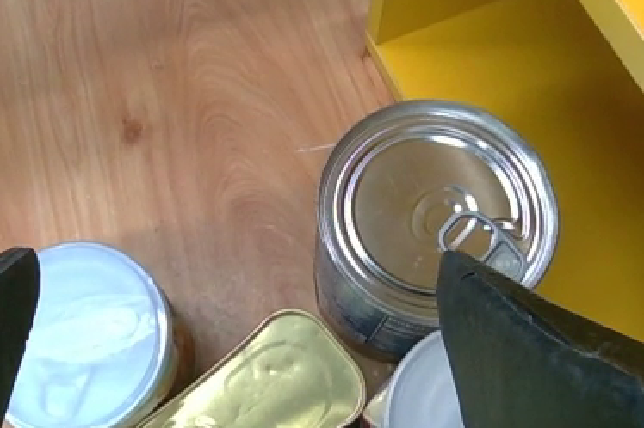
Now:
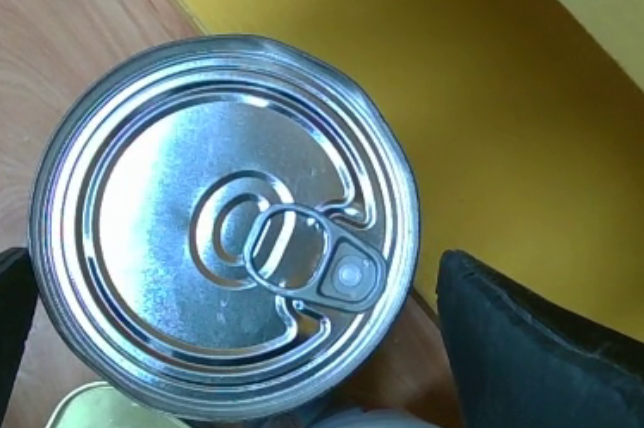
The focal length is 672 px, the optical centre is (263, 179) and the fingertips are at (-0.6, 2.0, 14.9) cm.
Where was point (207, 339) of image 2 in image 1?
[406, 275]
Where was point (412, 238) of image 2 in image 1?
[548, 252]
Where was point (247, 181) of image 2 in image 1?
[450, 192]
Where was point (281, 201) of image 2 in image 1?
[469, 210]
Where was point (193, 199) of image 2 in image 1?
[415, 196]
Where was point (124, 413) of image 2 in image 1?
[308, 336]
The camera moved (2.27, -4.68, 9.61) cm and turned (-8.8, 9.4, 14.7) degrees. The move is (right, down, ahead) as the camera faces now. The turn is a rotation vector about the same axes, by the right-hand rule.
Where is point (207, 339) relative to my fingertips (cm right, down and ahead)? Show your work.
Same point in image 1: (406, 275)
Lens distortion: small
Without the rotation = (406, 275) rotated by (8.8, -9.4, -14.7) degrees = (300, 147)
Parallax in y = 147 - 339 = -192 px
Pixels from centre = 147 - 179 = -32 px
Depth = (focal length × move down - pixels from centre × move ahead) / parallax = (672 × (-4.68) - (-32) × 9.61) / (-192) = (-3144.96 - (-307.52)) / (-192) = -2837.44 / (-192) = 14.8 cm
Right of the camera = (x - centre x) × depth / focal length = (207 - 263) × 14.8 / 672 = -1.2 cm
Down from the camera = (y - centre y) × depth / focal length = (339 - 179) × 14.8 / 672 = 3.5 cm
Offset = (right, down, depth) - fingertips = (-1.2, 3.5, 14.8) - (-0.6, 2.0, 14.9) = (-0.6, 1.5, -0.1) cm
Between the fingers? yes
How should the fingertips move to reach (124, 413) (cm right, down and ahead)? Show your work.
Same point in image 1: (308, 336)
Lens distortion: small
Without the rotation = (308, 336) rotated by (8.8, -9.4, -14.7) degrees = (223, 229)
Parallax in y = 229 - 413 = -184 px
Pixels from centre = 229 - 179 = 50 px
Depth = (focal length × move down - pixels from centre × move ahead) / parallax = (672 × (-4.68) - 50 × 9.61) / (-184) = (-3144.96 - 480.5) / (-184) = -3625.46 / (-184) = 19.7 cm
Right of the camera = (x - centre x) × depth / focal length = (124 - 263) × 19.7 / 672 = -4.1 cm
Down from the camera = (y - centre y) × depth / focal length = (413 - 179) × 19.7 / 672 = 6.9 cm
Offset = (right, down, depth) - fingertips = (-4.1, 6.9, 19.7) - (-0.6, 2.0, 14.9) = (-3.5, 4.9, 4.8) cm
Between the fingers? no
